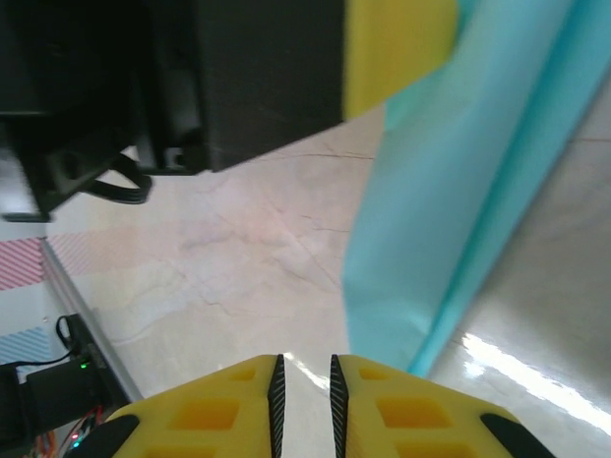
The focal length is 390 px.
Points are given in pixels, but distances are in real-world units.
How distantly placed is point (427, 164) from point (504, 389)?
6.7 cm

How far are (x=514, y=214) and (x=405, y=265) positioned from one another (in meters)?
0.035

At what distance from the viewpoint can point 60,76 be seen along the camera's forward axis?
2.77 inches

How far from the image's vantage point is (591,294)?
0.090 m

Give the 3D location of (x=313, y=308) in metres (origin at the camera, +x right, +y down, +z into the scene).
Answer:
(0.003, 0.033, 0.161)

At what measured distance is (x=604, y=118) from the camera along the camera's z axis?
84 mm

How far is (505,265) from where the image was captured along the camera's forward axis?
0.104 m

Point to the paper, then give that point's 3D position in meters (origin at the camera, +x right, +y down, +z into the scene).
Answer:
(434, 238), at (0.038, 0.003, 0.114)

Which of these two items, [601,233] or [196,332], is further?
[196,332]

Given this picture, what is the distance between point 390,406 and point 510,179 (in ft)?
0.212

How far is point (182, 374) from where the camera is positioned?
0.268 m

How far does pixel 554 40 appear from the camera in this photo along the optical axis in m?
0.087

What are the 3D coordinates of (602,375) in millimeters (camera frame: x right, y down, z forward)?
(70, 35, 91)

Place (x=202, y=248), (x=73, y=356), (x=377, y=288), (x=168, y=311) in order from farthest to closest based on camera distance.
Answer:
(x=73, y=356), (x=168, y=311), (x=202, y=248), (x=377, y=288)

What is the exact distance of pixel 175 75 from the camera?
0.093 metres

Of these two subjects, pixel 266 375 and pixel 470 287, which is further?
pixel 470 287

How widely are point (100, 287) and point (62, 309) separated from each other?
222mm

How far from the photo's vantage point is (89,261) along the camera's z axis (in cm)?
41.1
